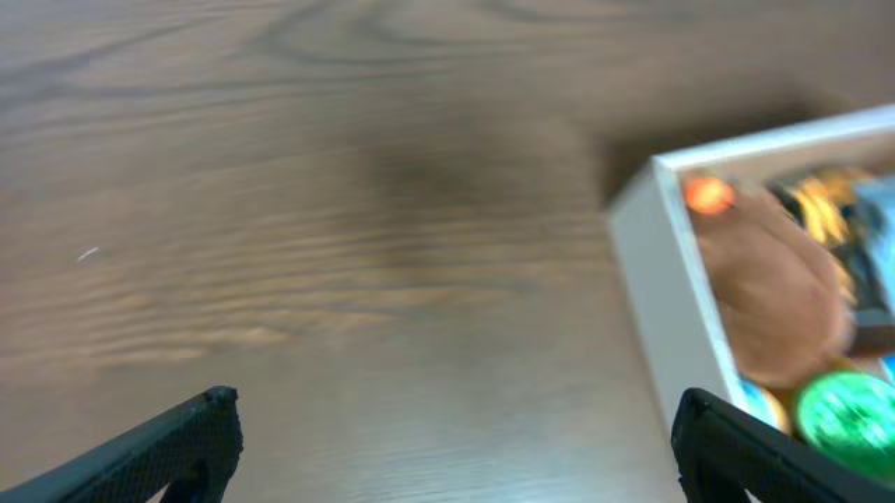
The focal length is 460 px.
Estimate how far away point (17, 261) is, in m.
0.343
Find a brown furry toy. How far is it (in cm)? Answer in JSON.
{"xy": [769, 264], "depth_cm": 24.1}
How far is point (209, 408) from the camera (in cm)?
8.5
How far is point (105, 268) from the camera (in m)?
0.340
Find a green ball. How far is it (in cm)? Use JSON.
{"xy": [846, 403], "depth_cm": 24.2}
